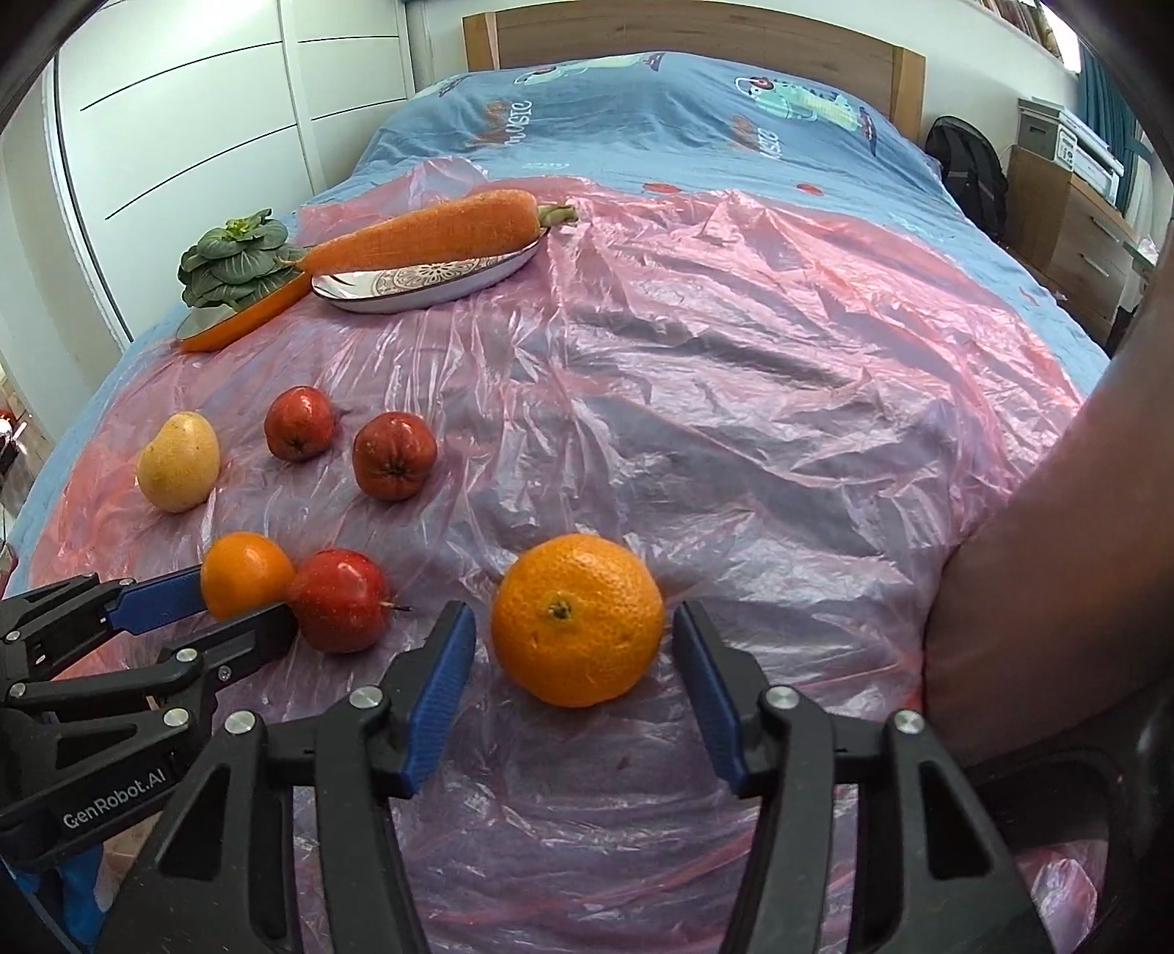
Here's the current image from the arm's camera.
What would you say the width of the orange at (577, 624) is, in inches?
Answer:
1.6in
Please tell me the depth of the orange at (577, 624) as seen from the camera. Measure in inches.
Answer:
3.9in
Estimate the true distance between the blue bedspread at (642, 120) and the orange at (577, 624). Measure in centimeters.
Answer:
94.5cm
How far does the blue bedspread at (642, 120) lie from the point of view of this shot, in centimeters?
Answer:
65.1cm
